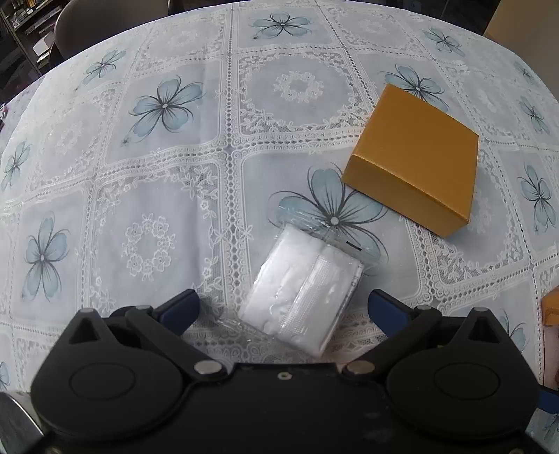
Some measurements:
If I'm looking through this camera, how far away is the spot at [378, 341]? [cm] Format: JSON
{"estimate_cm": 15}
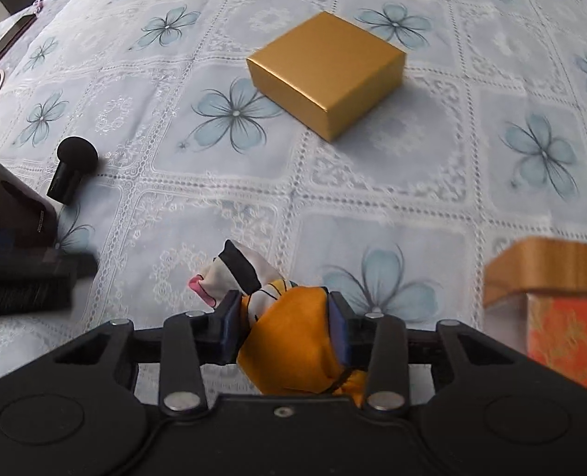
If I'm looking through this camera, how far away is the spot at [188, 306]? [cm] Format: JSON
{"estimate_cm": 22}
